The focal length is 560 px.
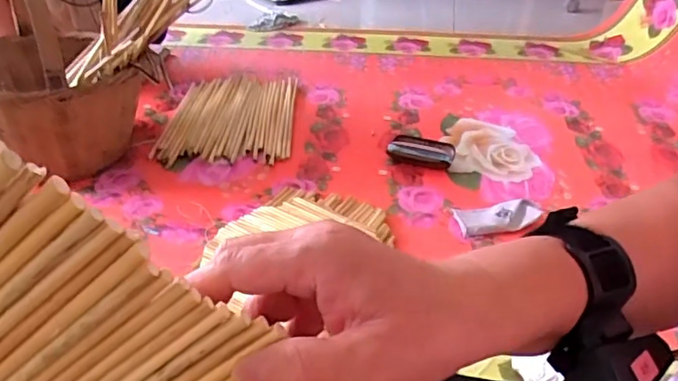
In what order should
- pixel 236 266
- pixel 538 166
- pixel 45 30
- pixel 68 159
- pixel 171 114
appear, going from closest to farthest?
pixel 236 266, pixel 45 30, pixel 68 159, pixel 538 166, pixel 171 114

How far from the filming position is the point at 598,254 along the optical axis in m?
0.292

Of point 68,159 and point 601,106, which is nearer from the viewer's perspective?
point 68,159

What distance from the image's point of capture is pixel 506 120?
1555 millimetres

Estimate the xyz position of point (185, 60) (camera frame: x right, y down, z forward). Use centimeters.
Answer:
(-49.9, -42.1, 183.2)

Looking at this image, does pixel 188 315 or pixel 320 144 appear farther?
pixel 320 144

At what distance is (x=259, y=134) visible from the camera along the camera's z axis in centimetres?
143.9

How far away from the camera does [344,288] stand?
0.225m

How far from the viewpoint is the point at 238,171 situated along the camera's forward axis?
4.261 ft

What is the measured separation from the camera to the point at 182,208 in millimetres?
1206

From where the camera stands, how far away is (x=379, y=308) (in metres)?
0.225

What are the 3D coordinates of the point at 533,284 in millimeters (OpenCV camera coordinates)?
(91, 44, 265)

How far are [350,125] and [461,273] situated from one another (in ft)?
4.208

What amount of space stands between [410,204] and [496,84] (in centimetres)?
68.4

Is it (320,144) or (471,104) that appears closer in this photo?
(320,144)

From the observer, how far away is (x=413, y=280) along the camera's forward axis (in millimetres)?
236

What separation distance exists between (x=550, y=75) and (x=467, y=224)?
85.8 centimetres

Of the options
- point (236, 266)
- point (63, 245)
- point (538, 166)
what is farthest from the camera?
point (538, 166)

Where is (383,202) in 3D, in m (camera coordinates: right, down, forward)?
(0.095, 0.026, 1.216)

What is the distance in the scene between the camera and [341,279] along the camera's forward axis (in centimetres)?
22.6

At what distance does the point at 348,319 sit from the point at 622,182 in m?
1.264

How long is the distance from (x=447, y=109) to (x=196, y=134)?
0.696 meters

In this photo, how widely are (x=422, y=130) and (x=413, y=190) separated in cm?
28.3
